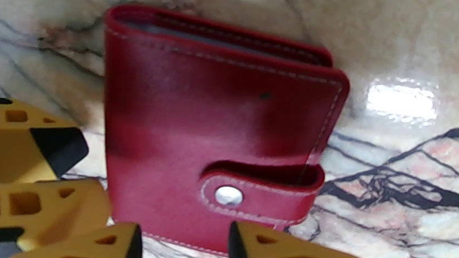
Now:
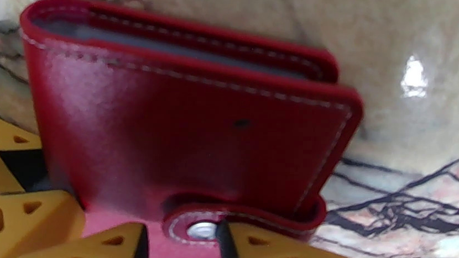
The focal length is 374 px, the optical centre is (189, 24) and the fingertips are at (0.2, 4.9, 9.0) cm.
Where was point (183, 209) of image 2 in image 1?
[214, 172]
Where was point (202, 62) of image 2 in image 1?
[239, 51]
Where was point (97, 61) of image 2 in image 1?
[164, 49]
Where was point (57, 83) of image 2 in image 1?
[131, 65]
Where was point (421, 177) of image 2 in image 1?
[399, 153]
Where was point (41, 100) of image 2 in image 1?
[115, 79]
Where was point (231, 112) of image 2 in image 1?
[257, 87]
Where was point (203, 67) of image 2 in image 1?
[240, 54]
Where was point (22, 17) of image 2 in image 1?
[104, 17]
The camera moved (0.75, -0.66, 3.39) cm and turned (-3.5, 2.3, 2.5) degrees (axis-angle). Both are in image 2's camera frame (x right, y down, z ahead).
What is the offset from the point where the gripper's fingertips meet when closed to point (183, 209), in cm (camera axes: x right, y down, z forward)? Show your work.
In image 1: (214, 172)
Lens distortion: too large to triangulate
Depth by eye ~ 8.5 cm
Right of the camera ~ -0.1 cm
Down from the camera ~ 4.6 cm
From the fingertips = (right, down, depth) - fingertips = (-0.1, 4.6, 8.5) - (0.2, 4.9, 9.0) = (-0.3, -0.3, -0.5) cm
Is that point where the fingertips would close? yes
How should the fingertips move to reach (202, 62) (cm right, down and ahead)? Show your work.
In image 1: (239, 51)
Lens distortion: small
Without the rotation = (239, 51) rotated by (3.5, -2.3, -2.5) degrees = (224, 26)
Shift in y = 26 - 62 = -36 px
Pixels from centre = 26 - 24 = 2 px
Depth = (focal length * move down - pixels from centre * move ahead) / shift = (374 * (-0.66) - 2 * 3.39) / (-36) = (-246.84 - 6.78) / (-36) = -253.62 / (-36) = 7.0 cm
Right of the camera = (x - centre x) * depth / focal length = (202 - 189) * 7.0 / 374 = 0.2 cm
Down from the camera = (y - centre y) * depth / focal length = (62 - 24) * 7.0 / 374 = 0.7 cm
From the fingertips = (right, down, depth) - fingertips = (0.2, 0.7, 7.0) - (0.2, 4.9, 9.0) = (0.0, -4.2, -2.0) cm
Is that point where the fingertips would close? no
